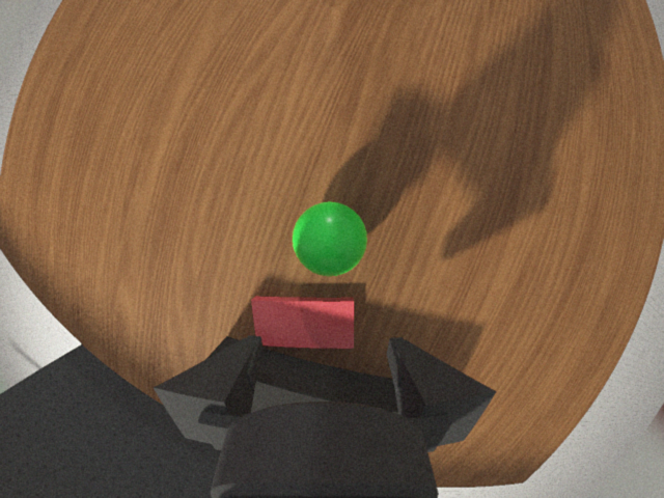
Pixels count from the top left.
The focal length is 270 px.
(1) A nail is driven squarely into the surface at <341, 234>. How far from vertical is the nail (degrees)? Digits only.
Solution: 25
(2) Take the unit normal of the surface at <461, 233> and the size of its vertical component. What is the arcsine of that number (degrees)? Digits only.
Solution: 90
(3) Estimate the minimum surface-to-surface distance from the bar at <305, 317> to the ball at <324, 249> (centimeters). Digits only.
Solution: 2
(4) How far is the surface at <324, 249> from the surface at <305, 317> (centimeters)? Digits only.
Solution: 6
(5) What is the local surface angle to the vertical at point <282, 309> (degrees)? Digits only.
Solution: 90
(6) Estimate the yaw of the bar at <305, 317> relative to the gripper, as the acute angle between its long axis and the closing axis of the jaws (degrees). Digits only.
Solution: 2
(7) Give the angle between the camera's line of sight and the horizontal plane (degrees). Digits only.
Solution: 80
